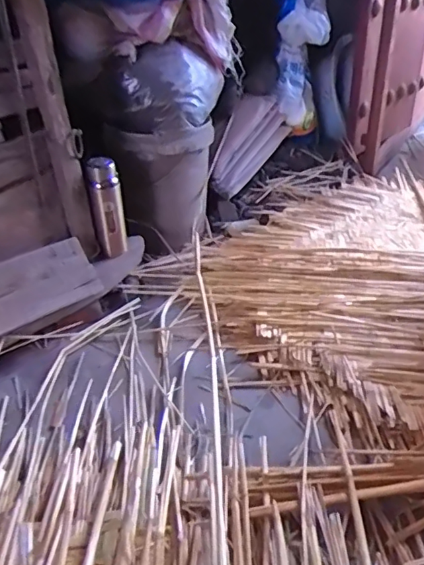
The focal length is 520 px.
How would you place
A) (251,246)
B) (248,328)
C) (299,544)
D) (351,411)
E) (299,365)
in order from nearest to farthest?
(299,544) < (351,411) < (299,365) < (248,328) < (251,246)

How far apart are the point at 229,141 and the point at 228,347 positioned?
2.783ft

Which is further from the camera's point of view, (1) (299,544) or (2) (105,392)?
(2) (105,392)

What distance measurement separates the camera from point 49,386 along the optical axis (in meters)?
1.09

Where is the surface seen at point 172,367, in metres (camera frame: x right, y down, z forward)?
(-0.088, 0.193, 1.170)

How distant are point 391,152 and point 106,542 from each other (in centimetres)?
209.7

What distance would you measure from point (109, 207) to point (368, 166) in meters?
1.23

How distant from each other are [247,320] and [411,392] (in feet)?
1.36

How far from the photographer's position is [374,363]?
1102 millimetres

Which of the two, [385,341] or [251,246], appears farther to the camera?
[251,246]

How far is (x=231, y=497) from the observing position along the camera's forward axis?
2.654 ft

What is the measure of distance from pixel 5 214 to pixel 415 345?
3.132 ft

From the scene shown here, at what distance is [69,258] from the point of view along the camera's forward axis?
117.6 cm

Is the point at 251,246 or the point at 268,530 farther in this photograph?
the point at 251,246

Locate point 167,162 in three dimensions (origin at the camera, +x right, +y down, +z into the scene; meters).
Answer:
(-0.126, -0.343, 1.502)

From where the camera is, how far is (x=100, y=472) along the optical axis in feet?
3.00

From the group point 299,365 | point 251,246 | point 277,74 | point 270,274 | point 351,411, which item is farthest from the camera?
point 277,74

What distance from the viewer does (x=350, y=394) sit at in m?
1.04

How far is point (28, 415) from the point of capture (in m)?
0.99

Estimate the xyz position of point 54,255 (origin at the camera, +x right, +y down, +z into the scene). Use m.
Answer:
(-0.343, -0.058, 1.143)

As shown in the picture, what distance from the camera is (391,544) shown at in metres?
0.77

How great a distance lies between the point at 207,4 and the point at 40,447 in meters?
1.22

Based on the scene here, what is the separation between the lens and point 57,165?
1.18 metres
